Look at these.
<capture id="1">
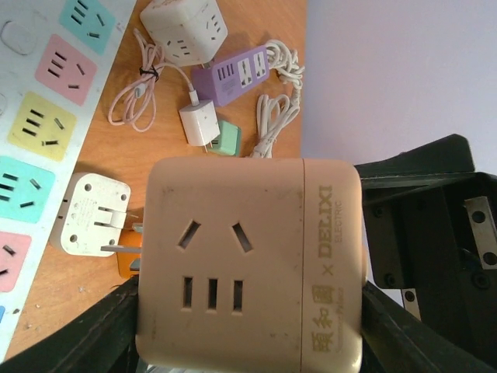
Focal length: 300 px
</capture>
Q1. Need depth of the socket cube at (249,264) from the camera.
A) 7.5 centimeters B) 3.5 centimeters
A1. A)

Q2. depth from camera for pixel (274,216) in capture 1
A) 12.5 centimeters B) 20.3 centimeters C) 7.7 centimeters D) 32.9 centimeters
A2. C)

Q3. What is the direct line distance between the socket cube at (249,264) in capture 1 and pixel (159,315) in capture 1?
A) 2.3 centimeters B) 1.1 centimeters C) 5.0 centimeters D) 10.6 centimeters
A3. A)

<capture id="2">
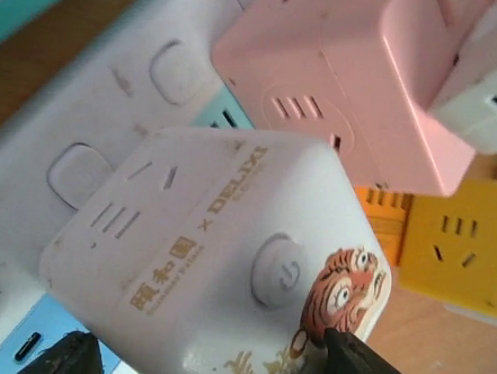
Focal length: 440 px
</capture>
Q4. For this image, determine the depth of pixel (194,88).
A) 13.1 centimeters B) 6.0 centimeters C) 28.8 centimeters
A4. A)

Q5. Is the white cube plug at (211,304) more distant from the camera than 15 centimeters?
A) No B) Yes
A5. A)

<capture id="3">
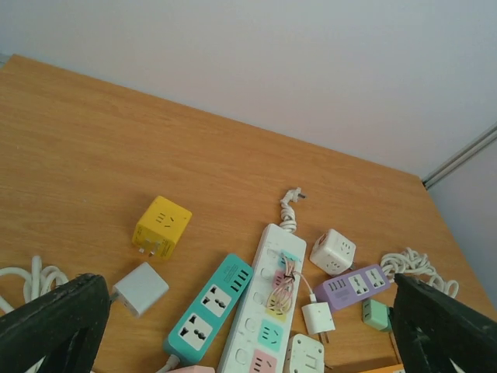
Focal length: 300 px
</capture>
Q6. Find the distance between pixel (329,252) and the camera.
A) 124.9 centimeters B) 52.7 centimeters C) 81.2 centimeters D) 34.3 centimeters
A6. B)

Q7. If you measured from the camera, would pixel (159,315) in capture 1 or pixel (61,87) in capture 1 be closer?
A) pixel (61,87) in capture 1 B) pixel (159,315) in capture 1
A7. B)

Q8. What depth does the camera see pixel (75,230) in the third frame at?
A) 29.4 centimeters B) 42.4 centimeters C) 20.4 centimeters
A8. B)

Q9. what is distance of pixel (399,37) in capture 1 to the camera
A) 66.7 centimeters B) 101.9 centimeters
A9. A)

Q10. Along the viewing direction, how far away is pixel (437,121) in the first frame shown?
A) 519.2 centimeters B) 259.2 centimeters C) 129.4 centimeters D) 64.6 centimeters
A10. D)

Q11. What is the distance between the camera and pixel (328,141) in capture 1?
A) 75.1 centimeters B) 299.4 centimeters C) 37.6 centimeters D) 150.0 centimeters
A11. A)

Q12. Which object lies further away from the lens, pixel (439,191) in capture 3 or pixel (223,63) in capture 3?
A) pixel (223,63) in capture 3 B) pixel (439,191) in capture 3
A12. B)

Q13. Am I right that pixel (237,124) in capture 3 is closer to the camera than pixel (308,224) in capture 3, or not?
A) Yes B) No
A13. B)

